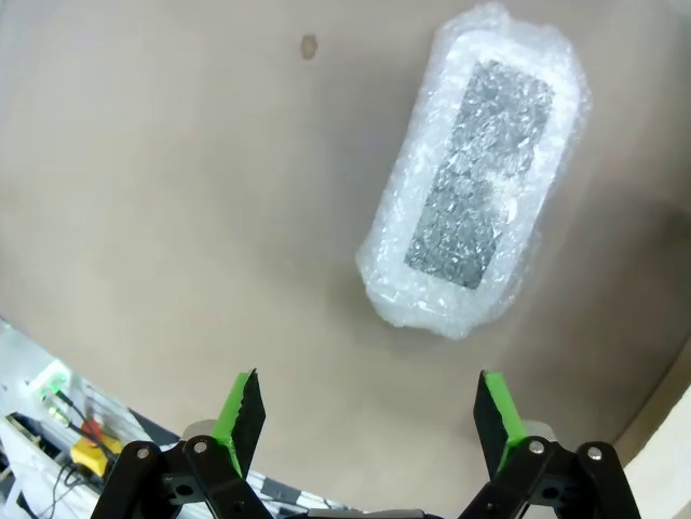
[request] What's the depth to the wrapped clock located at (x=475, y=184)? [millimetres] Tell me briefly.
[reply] Seen from the camera, the wrapped clock located at (x=475, y=184) lies at a depth of 173mm.
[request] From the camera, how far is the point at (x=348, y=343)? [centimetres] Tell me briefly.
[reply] The distance from the camera to the point at (x=348, y=343) is 27.2cm.
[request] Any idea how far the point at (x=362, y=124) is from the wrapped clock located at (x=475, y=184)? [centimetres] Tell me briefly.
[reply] Straight-line distance, the point at (x=362, y=124) to the wrapped clock located at (x=475, y=184): 8.4cm.
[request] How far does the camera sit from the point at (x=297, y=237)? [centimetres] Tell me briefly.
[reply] The point at (x=297, y=237) sits 25.2cm from the camera.
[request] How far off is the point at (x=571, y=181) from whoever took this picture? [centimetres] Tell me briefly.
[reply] In camera coordinates, the point at (x=571, y=181) has a depth of 20.9cm.
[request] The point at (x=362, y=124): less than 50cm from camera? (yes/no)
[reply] yes
